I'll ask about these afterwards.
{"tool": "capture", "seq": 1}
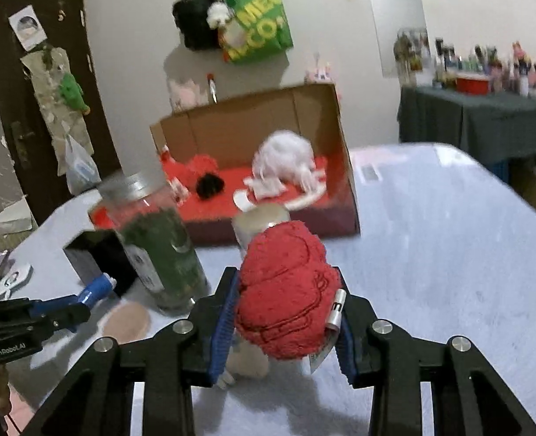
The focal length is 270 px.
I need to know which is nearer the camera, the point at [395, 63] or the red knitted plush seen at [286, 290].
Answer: the red knitted plush seen at [286, 290]
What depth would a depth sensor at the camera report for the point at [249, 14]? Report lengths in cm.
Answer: 95 cm
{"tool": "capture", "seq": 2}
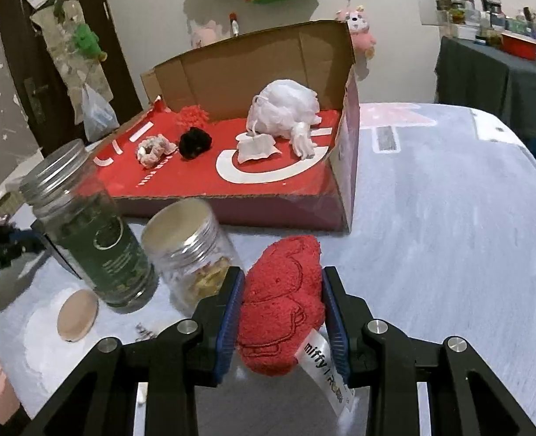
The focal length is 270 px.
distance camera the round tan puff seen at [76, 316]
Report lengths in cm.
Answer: 18 cm
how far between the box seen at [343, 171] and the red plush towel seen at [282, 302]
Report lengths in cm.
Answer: 11 cm
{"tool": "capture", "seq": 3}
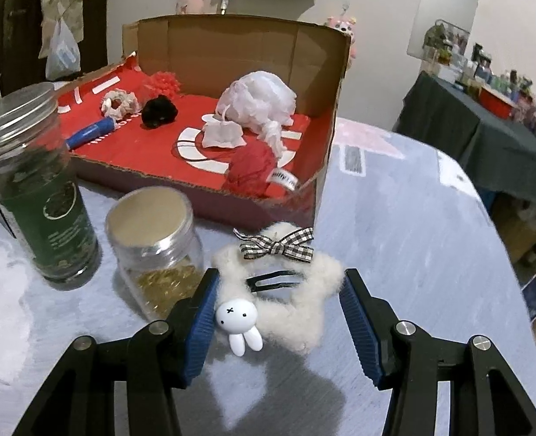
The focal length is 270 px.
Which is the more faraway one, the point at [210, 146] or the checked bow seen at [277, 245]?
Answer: the point at [210, 146]
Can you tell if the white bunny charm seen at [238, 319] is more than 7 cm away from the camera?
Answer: yes
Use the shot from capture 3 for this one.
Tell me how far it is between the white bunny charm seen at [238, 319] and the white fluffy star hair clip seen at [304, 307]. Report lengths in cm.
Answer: 3 cm
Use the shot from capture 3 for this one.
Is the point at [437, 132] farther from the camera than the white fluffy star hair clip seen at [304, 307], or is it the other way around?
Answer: the point at [437, 132]
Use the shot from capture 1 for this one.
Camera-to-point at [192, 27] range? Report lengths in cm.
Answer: 102 cm
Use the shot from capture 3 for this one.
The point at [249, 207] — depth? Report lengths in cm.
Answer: 18 cm
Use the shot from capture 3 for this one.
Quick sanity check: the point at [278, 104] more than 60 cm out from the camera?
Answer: no
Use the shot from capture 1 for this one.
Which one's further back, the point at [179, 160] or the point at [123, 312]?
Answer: the point at [179, 160]
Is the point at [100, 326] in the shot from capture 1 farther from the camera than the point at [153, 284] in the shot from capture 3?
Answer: yes
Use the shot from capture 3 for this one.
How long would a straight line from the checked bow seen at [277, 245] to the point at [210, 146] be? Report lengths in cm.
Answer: 20 cm
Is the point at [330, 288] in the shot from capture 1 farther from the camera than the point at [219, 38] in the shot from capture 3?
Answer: no
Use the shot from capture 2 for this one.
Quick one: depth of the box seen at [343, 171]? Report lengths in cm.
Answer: 17 cm
